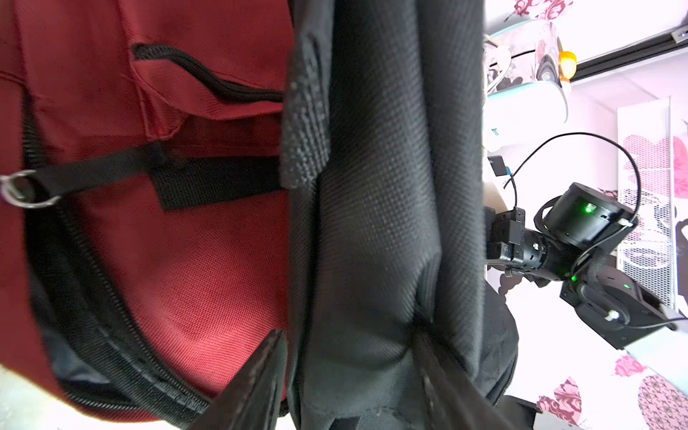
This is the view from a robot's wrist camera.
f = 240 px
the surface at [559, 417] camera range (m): 0.624
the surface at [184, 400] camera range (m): 0.117
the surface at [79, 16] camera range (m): 0.105
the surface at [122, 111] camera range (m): 0.113
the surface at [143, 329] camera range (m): 0.112
